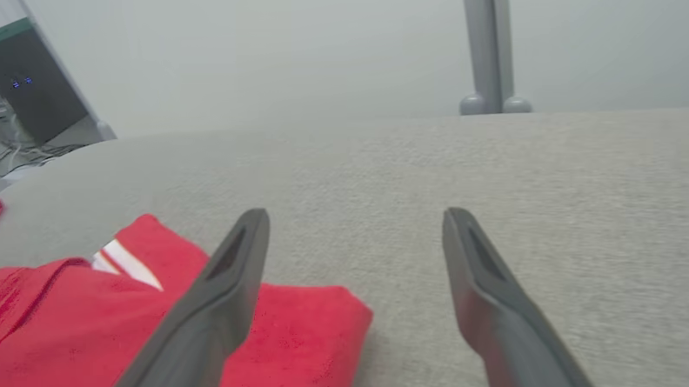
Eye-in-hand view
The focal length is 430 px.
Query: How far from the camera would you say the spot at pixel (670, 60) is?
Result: Roughly 51 centimeters
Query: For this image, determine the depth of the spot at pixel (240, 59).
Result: Roughly 81 centimeters
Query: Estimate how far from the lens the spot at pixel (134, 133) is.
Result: Roughly 111 centimeters
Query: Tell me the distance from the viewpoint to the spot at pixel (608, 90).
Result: Roughly 56 centimeters
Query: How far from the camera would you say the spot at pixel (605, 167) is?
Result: Roughly 25 centimeters
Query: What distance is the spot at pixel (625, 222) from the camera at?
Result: Roughly 21 centimeters
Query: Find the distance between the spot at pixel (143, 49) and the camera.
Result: Roughly 90 centimeters
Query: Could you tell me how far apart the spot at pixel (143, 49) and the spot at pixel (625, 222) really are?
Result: Roughly 95 centimeters
